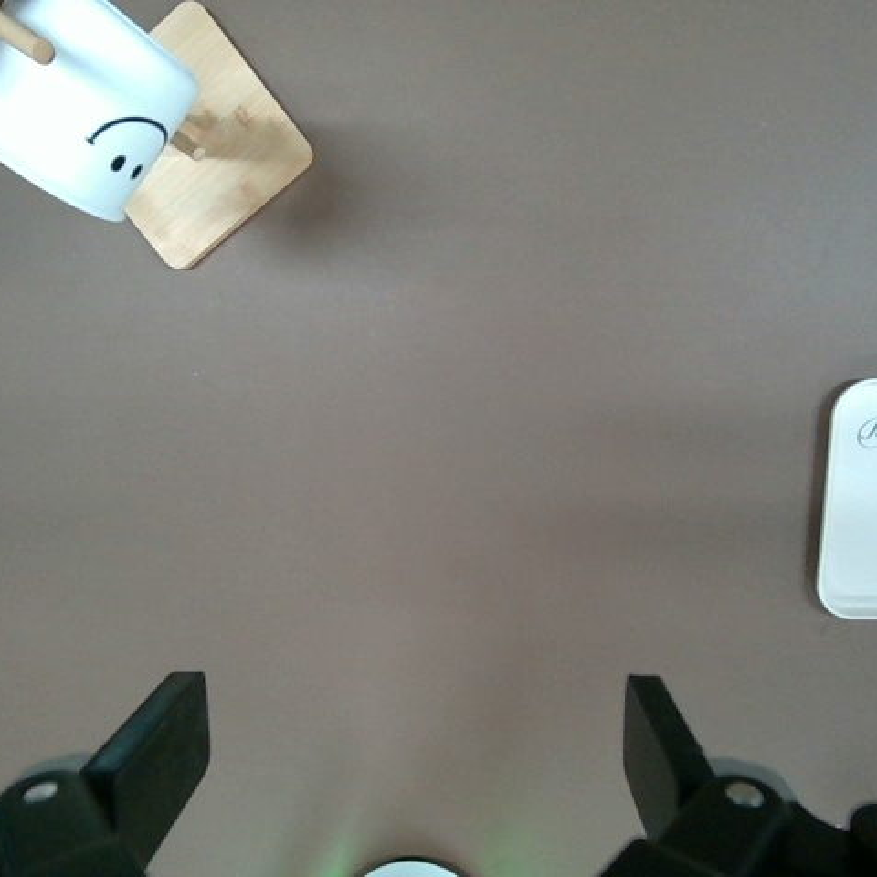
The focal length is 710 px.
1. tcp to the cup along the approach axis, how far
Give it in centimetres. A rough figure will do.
18 cm.
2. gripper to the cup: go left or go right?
Left.
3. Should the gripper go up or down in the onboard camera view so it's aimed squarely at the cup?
Up.
